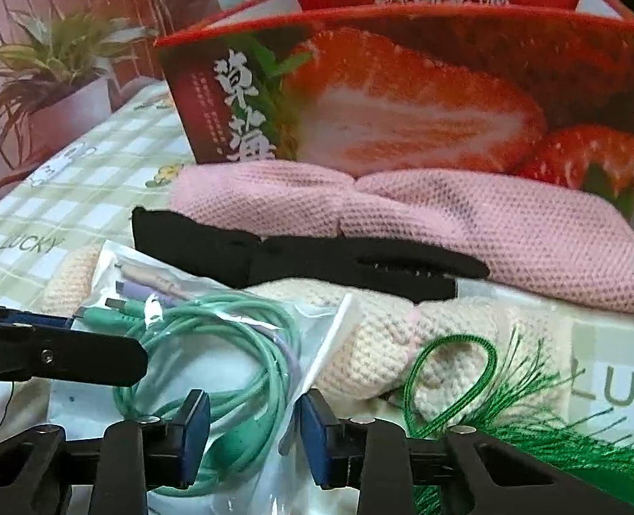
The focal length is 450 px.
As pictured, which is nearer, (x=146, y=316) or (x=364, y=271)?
(x=146, y=316)

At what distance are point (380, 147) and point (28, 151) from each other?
577 millimetres

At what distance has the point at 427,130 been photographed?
0.822 ft

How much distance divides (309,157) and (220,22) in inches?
6.05

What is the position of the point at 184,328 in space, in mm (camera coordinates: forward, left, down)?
(173, 52, 28)

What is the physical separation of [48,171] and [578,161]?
562 millimetres

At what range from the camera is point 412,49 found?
0.223 metres

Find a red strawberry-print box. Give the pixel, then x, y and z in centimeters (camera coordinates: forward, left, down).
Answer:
[428,106], at (24.1, -6.3, -8.4)

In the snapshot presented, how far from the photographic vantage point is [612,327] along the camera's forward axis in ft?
0.628

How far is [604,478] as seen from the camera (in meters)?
0.129

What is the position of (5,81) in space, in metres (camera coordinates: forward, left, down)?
(0.524, 0.440, -0.271)

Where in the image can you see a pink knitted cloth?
(489,229)

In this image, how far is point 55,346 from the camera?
134 millimetres

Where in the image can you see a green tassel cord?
(522, 416)

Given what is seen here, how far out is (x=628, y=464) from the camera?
0.129 meters

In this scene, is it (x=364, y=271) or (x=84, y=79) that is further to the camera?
(x=84, y=79)

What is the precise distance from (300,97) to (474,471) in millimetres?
244

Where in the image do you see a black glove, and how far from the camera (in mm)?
[305, 260], 231 mm

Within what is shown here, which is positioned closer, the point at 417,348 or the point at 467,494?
the point at 467,494

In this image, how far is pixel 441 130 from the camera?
0.812ft

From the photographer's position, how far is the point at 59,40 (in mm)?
566
